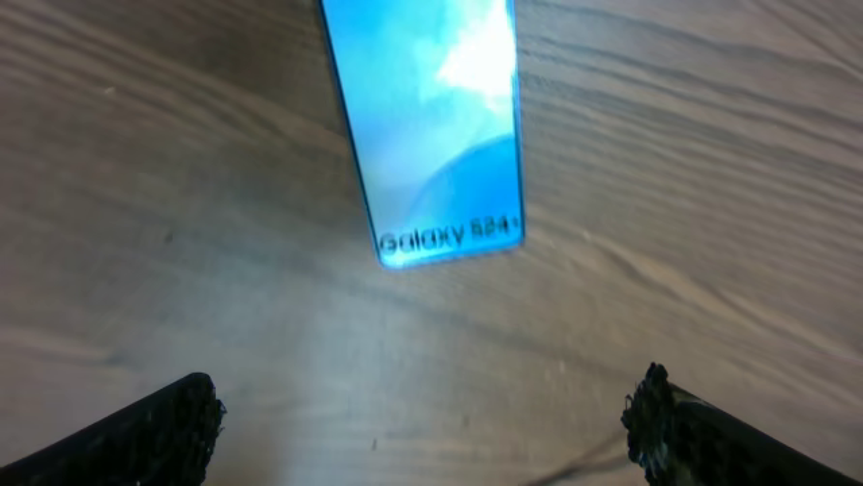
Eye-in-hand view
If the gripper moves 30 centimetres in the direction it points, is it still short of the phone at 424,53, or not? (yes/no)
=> no
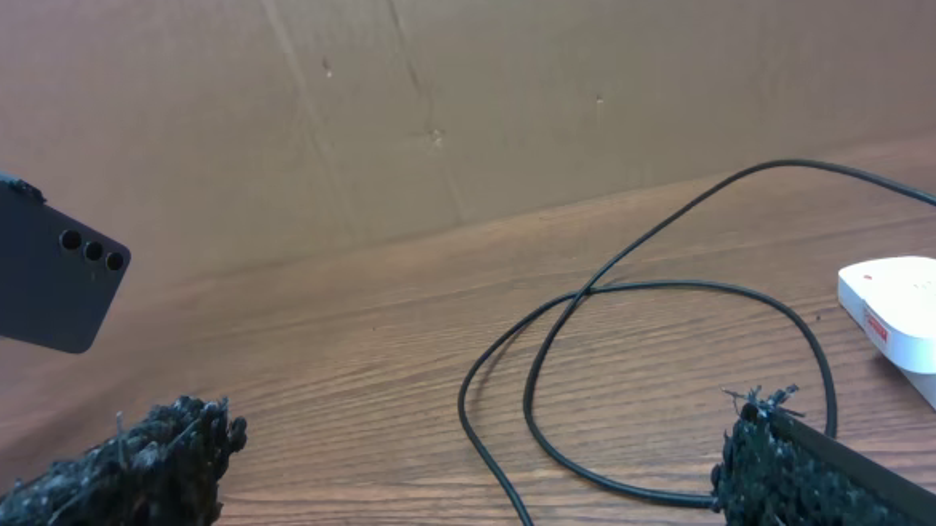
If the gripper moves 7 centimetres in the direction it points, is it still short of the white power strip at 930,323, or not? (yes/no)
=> yes
